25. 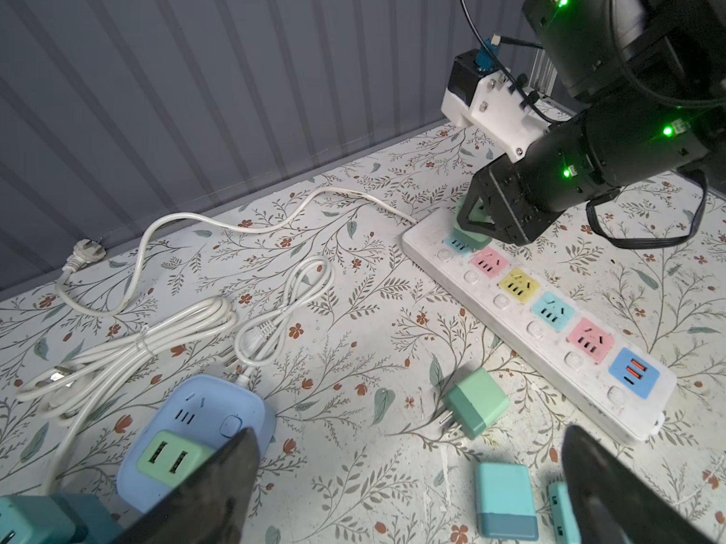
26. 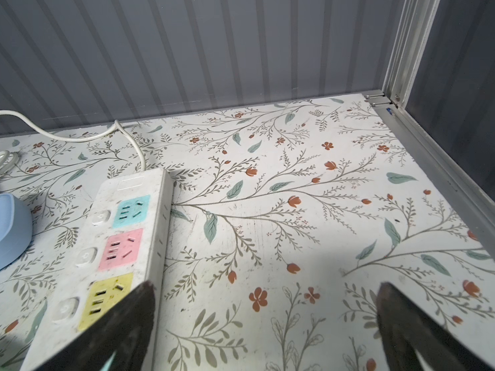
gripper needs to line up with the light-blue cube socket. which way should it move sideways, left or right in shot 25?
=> right
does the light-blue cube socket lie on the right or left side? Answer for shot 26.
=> left
